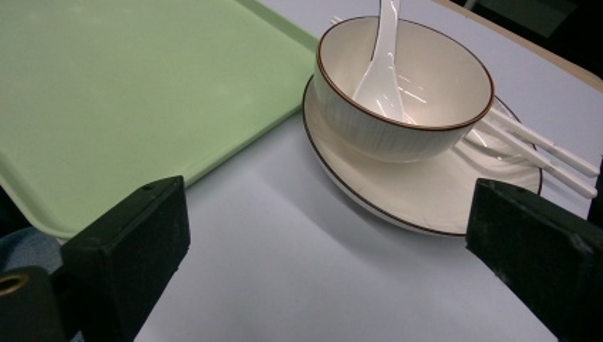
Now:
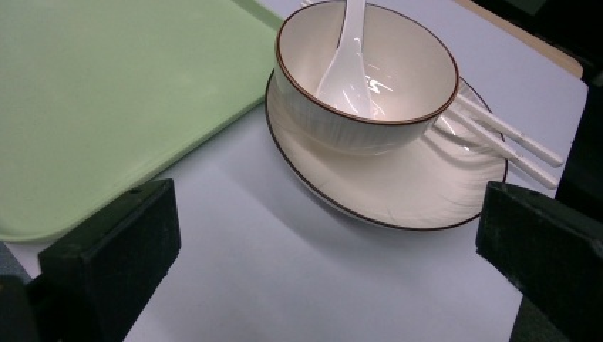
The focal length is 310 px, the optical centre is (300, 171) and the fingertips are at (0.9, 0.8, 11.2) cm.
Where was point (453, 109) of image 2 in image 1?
[486, 121]
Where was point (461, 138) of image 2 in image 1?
[492, 150]
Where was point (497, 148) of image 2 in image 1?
[530, 158]
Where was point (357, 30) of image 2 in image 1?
[390, 45]
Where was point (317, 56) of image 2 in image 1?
[351, 68]
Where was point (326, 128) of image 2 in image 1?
[367, 134]
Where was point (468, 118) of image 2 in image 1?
[500, 129]
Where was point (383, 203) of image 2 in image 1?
[419, 209]
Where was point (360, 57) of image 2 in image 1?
[393, 70]
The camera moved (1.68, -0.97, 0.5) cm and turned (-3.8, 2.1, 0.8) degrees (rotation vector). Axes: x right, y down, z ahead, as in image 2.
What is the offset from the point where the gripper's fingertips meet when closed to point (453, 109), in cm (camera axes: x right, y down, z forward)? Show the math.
Same point in image 1: (486, 121)
Lens distortion: small, but the point shifts too little to triangulate reliably
Depth ≈ 23.6 cm
Right of the camera ≈ 11.8 cm
Down from the camera ≈ -4.8 cm
Offset = (right, down, depth) - fingertips = (11.8, -4.8, 23.6) - (0.9, 0.8, 11.2) = (10.9, -5.6, 12.4) cm
Is that point where the fingertips would close? no
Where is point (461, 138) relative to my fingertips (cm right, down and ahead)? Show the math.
Same point in image 1: (492, 150)
Lens distortion: small, but the point shifts too little to triangulate reliably
Depth ≈ 24.7 cm
Right of the camera ≈ 13.0 cm
Down from the camera ≈ -2.6 cm
Offset = (right, down, depth) - fingertips = (13.0, -2.6, 24.7) - (0.9, 0.8, 11.2) = (12.1, -3.4, 13.5) cm
Is that point where the fingertips would close? no
